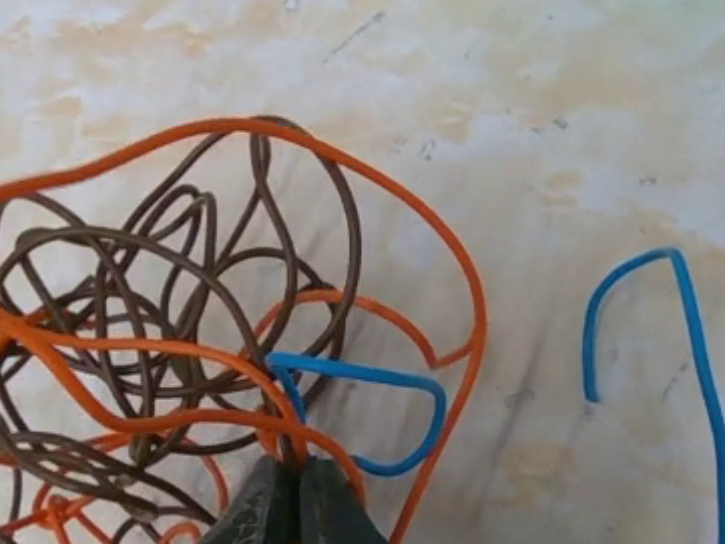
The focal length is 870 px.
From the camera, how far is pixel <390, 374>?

0.174 meters

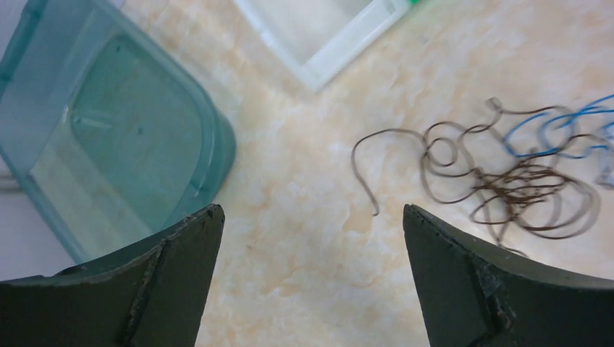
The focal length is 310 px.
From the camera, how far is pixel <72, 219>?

0.480 meters

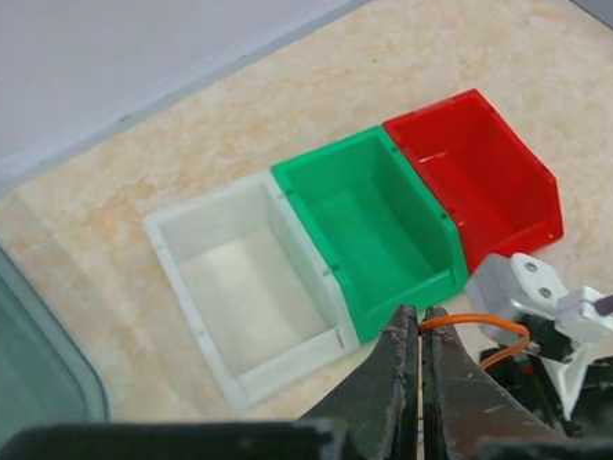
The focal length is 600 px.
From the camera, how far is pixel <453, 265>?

0.544 meters

